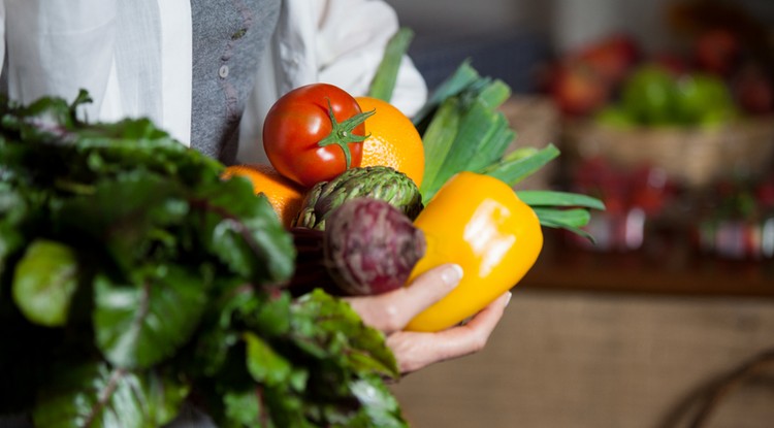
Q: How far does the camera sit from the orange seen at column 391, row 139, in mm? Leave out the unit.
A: 1068
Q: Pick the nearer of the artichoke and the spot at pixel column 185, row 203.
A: spot at pixel column 185, row 203
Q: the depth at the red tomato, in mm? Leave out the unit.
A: 1016
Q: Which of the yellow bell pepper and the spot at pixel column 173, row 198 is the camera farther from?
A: yellow bell pepper
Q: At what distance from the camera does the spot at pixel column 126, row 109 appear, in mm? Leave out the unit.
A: 1017
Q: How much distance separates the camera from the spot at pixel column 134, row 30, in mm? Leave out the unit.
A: 1014
